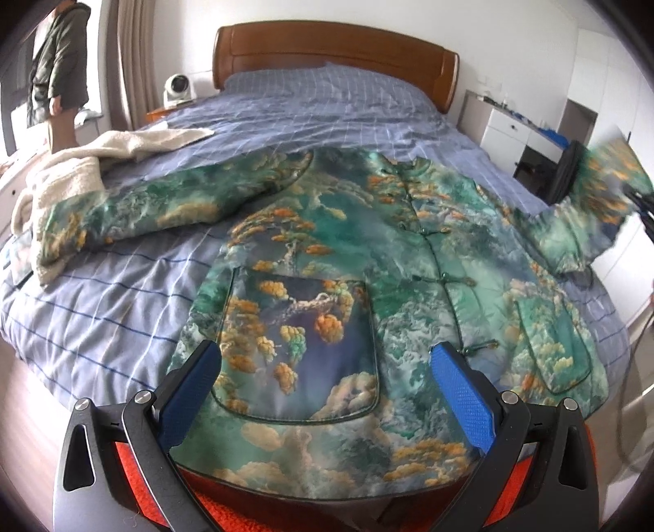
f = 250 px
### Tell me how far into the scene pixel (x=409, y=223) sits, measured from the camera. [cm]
About 33.0 centimeters.

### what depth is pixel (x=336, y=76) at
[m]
It's 1.119 meters away.

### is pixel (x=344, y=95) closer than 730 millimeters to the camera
nope

